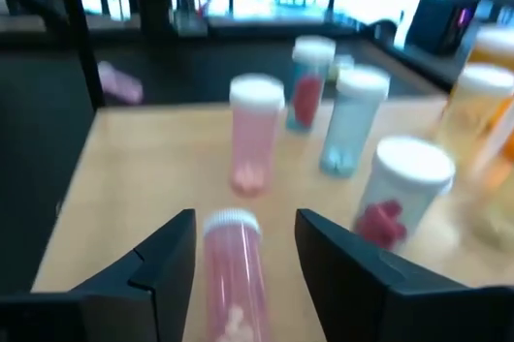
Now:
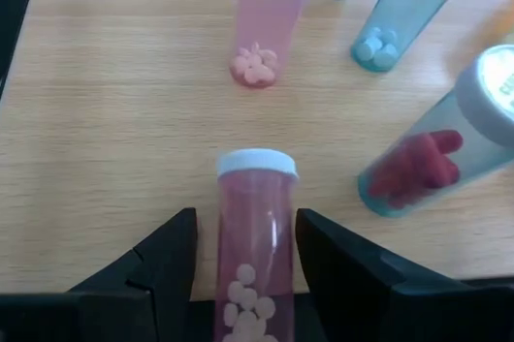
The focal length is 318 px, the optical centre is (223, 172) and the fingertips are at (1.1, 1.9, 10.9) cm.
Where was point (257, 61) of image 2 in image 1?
[250, 174]
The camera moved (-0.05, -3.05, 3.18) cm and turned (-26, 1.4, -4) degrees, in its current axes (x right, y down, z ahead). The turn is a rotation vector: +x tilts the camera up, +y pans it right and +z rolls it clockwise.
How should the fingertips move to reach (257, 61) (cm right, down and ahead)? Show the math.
Match in image 1: (250, 174)
Lens distortion: small
With the camera's turn undone = (250, 174) rotated by (26, -1.4, 4) degrees = (250, 22)
Shift in y = 22 - 61 = -39 px
Pixels from centre = 22 - 172 = -150 px
Depth = (focal length * move down - pixels from centre * move ahead) / shift = (318 * (-3.05) - (-150) * 3.18) / (-39) = (-969.9 - (-477)) / (-39) = -492.9 / (-39) = 12.6 cm
Right of the camera = (x - centre x) * depth / focal length = (257 - 223) * 12.6 / 318 = 1.3 cm
Down from the camera = (y - centre y) * depth / focal length = (61 - 172) * 12.6 / 318 = -4.4 cm
Offset = (right, down, depth) - fingertips = (1.3, -4.4, 12.6) - (1.1, 1.9, 10.9) = (0.2, -6.3, 1.7) cm
Between the fingers? no
